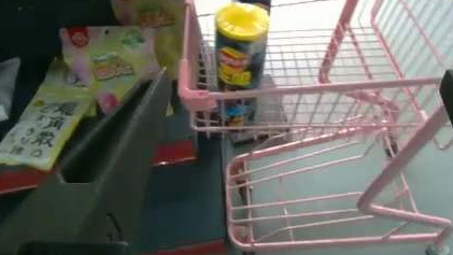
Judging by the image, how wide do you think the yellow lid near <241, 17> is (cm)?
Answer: 6.4 centimeters.
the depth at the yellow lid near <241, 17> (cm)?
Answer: 44.3 centimeters.
